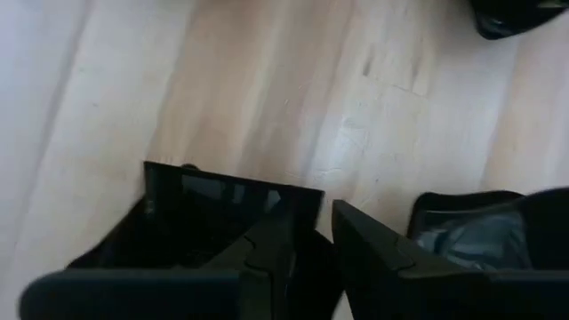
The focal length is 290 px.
Operator: 1.6 in forward along the gripper axis — would that still leave it short of the squarish plate located at (223,218)? True or false?
Robot: False.
Operator: Is the arm lined up on the squarish plate located at (223,218), give or take 0.72 in? True or false?
Robot: False.
